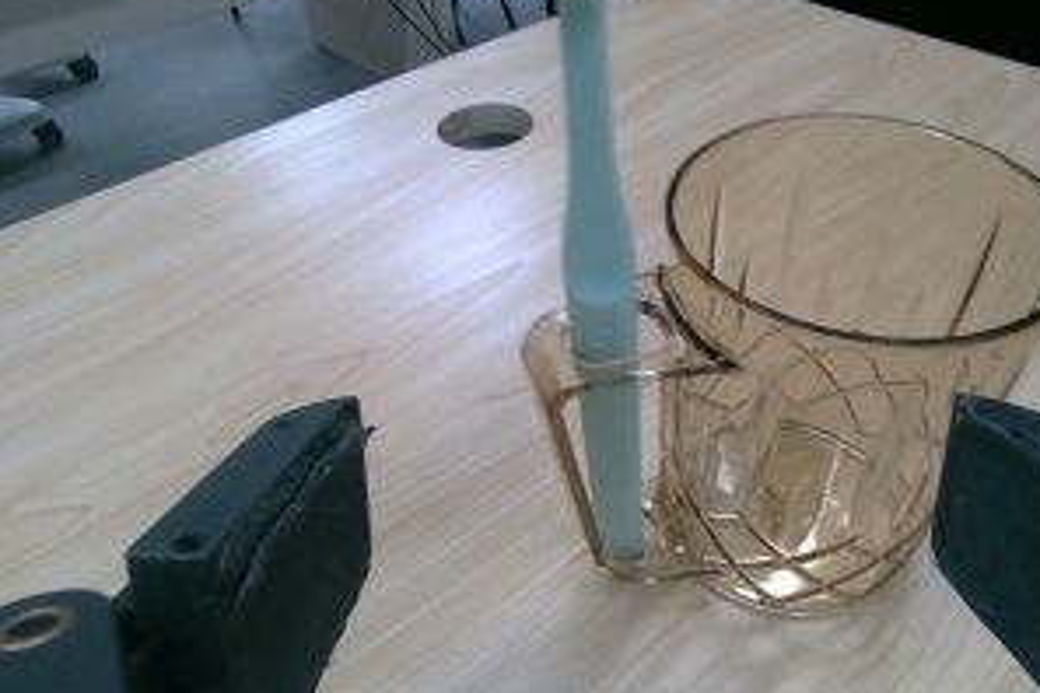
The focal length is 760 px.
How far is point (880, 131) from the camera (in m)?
0.170
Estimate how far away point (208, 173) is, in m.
0.367
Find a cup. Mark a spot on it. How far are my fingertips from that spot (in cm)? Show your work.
Where the fingertips would meet: at (640, 439), depth ≈ 11.2 cm
Cup: at (856, 292), depth ≈ 19.3 cm
Forward = object depth − fingertip depth = 19.3 − 11.2 = 8.1 cm
Right of the fingertips ≈ 6.3 cm
Down from the fingertips ≈ -3.3 cm
Distance = √(forward² + right² + down²) = √(8.1² + 6.3² + (-3.3)²) = 10.8 cm
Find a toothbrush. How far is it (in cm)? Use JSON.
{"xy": [600, 257], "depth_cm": 12.9}
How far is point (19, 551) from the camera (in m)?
0.219
